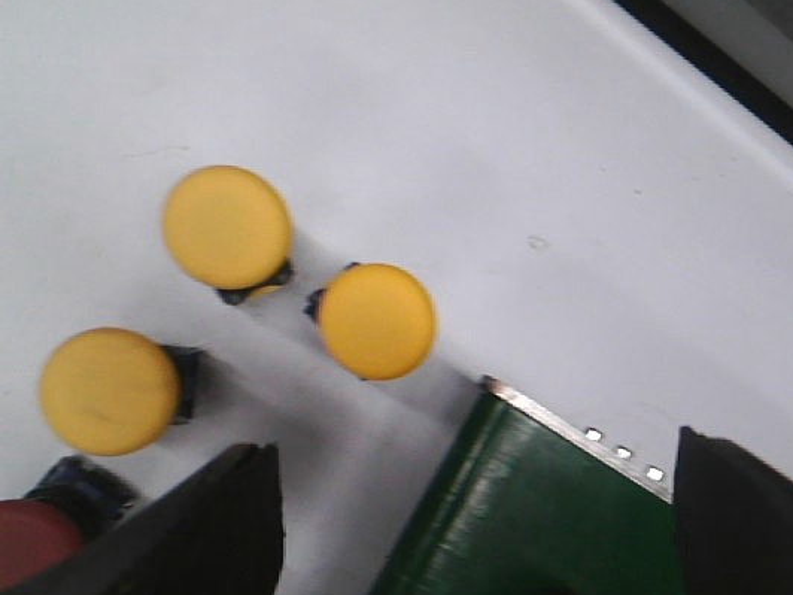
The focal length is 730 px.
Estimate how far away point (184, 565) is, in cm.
8.4
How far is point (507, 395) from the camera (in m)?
0.254
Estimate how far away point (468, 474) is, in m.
0.250
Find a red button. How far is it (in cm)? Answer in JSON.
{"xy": [38, 536], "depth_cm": 21.1}
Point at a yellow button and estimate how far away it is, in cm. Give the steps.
Location: (108, 382)
Opposite edges: (109, 328), (109, 454)
Span in the image = 454 - 328 = 126 px
Real span ≈ 3.7 cm
Depth = focal length * real span / span in the image = 730 * 3.7 / 126 = 21.4 cm
